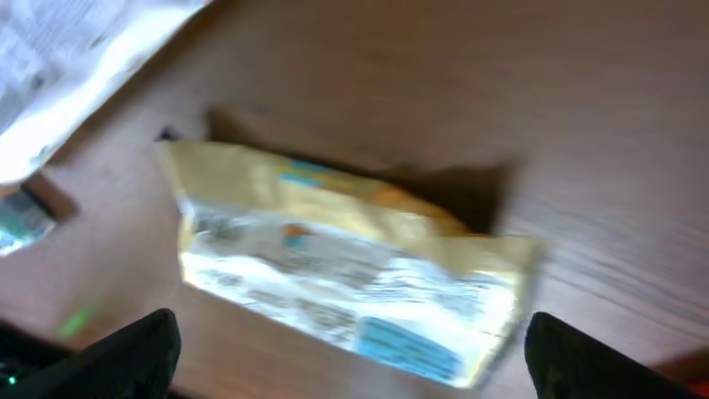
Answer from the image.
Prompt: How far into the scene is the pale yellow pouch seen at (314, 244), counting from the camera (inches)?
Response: 7.5in.

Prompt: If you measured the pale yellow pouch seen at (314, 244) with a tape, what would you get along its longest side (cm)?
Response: 18.8cm.

